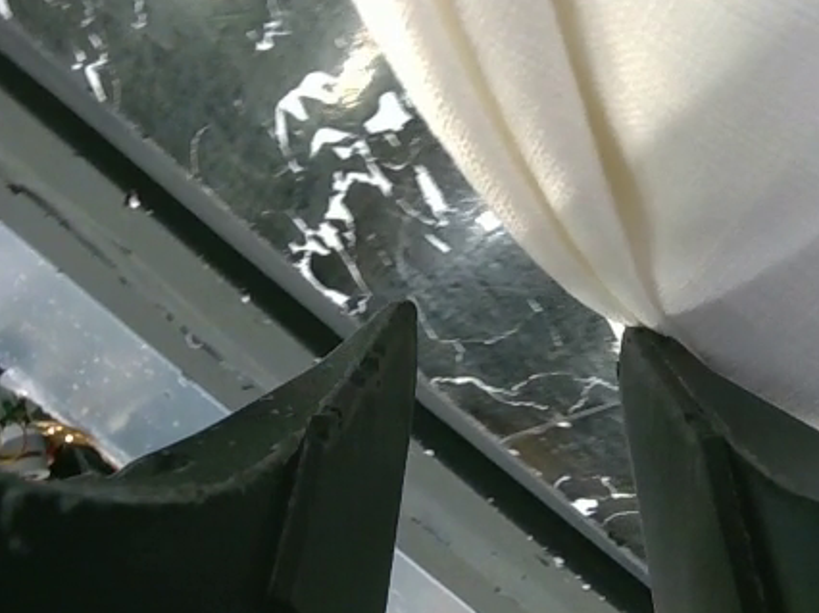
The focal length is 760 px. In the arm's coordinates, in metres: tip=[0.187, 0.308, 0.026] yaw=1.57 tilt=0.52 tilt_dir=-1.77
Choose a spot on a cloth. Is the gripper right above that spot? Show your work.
Cloth: at (762, 31)
Where the gripper would land: (535, 290)
Error right in the picture ≈ 0.033 m
Error up in the picture ≈ 0.069 m
Picture right, in the arm's axes = (cos(yaw), sin(yaw)) = (cos(1.57), sin(1.57)) = (0.001, 1.000)
Picture up, in the arm's axes = (-sin(yaw), cos(yaw)) = (-1.000, 0.001)
Move = error right × picture right + error up × picture up = 0.033 × (0.001, 1.000) + 0.069 × (-1.000, 0.001) = (-0.069, 0.033) m
Goal = tip + move = (0.187, 0.308) + (-0.069, 0.033) = (0.118, 0.341) m
Length of the move = √((-0.069)² + 0.033²) = 0.076 m
Lined up (within 0.02 m)? 0.076 ≥ 0.02, so no
